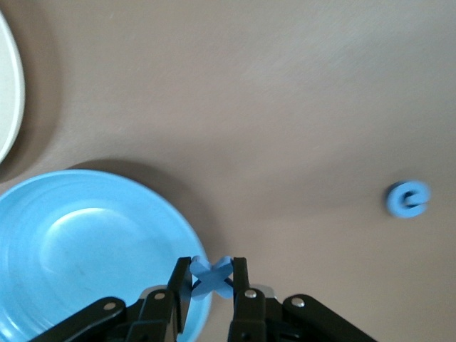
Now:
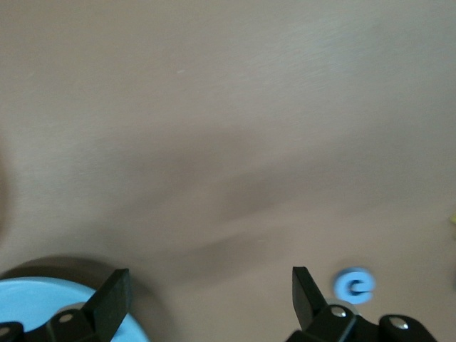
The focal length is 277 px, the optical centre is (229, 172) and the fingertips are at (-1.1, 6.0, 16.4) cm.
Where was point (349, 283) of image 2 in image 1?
[402, 196]
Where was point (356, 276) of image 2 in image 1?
[409, 188]
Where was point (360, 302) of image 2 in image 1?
[413, 215]
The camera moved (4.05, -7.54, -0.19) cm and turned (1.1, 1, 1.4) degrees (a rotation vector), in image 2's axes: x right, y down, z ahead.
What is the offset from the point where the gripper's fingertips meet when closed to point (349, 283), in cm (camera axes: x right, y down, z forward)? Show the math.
Match in image 1: (402, 196)
Lens distortion: small
With the camera's turn undone = (402, 196) rotated by (-1.1, -1, -1.4) degrees = (396, 197)
Disparity in y = 197 - 283 = -86 px
Pixels from centre = 197 - 172 = 25 px
Depth = (focal length × move down - pixels from centre × move ahead) / disparity = (277 × (-7.54) - 25 × (-0.19)) / (-86) = (-2088.58 - (-4.75)) / (-86) = -2083.83 / (-86) = 24.2 cm
Right of the camera ≈ 10.7 cm
Down from the camera ≈ 9.9 cm
Offset = (right, down, depth) - fingertips = (10.7, 9.9, 24.2) - (-1.1, 6.0, 16.4) = (11.8, 3.9, 7.8) cm
Between the fingers? no
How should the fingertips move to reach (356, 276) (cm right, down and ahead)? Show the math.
Match in image 1: (409, 188)
Lens distortion: small
With the camera's turn undone = (409, 188) rotated by (-1.1, -1, -1.4) degrees = (403, 189)
Disparity in y = 189 - 276 = -87 px
Pixels from centre = 189 - 172 = 17 px
Depth = (focal length × move down - pixels from centre × move ahead) / disparity = (277 × (-7.54) - 17 × (-0.19)) / (-87) = (-2088.58 - (-3.23)) / (-87) = -2085.35 / (-87) = 24.0 cm
Right of the camera ≈ 11.1 cm
Down from the camera ≈ 9.2 cm
Offset = (right, down, depth) - fingertips = (11.1, 9.2, 24.0) - (-1.1, 6.0, 16.4) = (12.2, 3.2, 7.6) cm
Between the fingers? no
